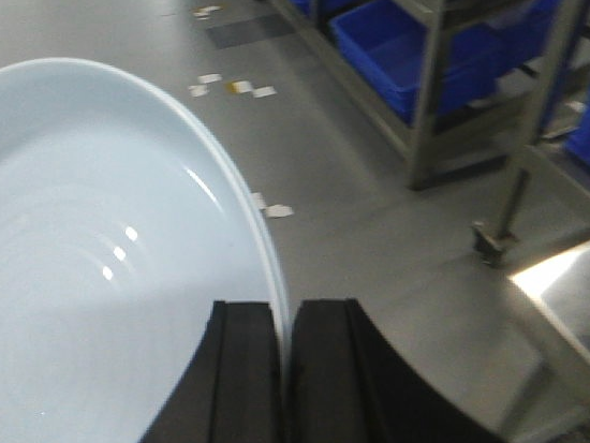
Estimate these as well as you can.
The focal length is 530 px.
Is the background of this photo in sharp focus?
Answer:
No, the background is blurry.
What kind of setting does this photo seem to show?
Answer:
It looks like an indoor work or storage area with a grey floor and metal racks.
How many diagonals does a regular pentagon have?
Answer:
A regular pentagon has five diagonals.
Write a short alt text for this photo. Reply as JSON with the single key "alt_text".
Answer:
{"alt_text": "A pale, round, plate-like object beside dark gripper parts, above a grey floor with metal racks and blue bins in the blurry background."}
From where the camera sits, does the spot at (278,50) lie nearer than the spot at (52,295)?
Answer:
no
